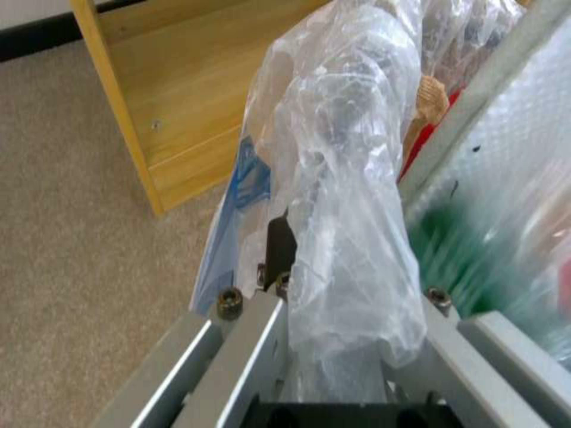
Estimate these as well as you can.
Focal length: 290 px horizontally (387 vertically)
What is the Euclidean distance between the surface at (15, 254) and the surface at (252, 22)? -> 54.7 cm
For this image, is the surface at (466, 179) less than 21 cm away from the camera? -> yep
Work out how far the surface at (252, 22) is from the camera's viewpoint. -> 64.8 cm
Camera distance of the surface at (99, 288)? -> 45.3 cm
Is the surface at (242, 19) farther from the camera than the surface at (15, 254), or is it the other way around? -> the surface at (242, 19)
